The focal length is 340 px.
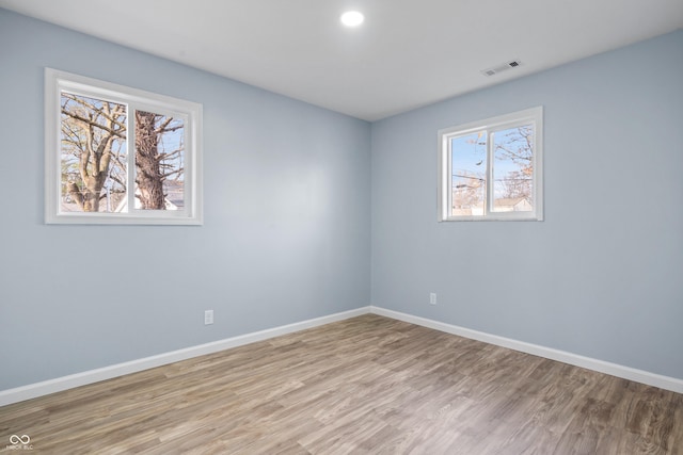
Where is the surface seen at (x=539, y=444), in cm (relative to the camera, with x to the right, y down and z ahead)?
(111, 122, 191)

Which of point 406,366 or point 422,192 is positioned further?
point 422,192

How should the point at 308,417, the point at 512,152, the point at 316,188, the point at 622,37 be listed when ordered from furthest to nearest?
the point at 316,188
the point at 512,152
the point at 622,37
the point at 308,417

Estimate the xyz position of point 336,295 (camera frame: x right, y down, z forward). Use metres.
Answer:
(-0.06, 0.88, 4.39)

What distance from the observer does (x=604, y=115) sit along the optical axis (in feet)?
9.27

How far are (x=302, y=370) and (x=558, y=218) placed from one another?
8.64ft

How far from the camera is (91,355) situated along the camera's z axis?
8.52 feet

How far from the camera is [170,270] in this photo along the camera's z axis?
300cm

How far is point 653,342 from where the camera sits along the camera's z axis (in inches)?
103

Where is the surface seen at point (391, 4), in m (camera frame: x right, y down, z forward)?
(0.33, -1.46, 2.23)

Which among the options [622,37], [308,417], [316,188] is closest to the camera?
[308,417]

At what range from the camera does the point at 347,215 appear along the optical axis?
4.55 meters

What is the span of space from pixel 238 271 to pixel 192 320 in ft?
2.01

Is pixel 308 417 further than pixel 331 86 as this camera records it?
No

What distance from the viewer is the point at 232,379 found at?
2684 mm

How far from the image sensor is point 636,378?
2.65m

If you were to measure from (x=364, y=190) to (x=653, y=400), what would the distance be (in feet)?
11.4

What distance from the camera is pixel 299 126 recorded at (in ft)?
13.1

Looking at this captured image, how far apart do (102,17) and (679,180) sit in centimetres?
430

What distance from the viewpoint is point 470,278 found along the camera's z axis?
372cm

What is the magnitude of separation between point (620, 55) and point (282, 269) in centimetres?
362

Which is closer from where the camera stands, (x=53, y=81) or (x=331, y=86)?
(x=53, y=81)

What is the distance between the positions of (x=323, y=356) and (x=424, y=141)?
8.95ft
